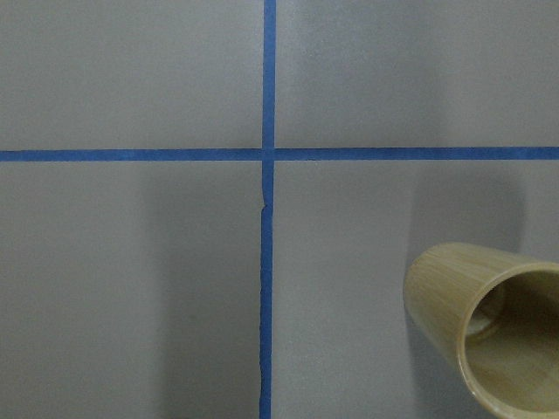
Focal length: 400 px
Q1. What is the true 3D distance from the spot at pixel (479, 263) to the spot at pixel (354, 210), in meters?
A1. about 0.112 meters

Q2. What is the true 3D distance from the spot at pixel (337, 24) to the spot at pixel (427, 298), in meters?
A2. about 0.224 meters

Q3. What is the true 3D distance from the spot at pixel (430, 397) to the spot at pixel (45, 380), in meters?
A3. about 0.336 meters

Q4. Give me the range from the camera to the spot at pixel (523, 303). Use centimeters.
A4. about 28.1 centimeters

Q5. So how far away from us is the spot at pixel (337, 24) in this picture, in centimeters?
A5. about 32.9 centimeters

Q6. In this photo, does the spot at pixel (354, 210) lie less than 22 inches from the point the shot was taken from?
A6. yes

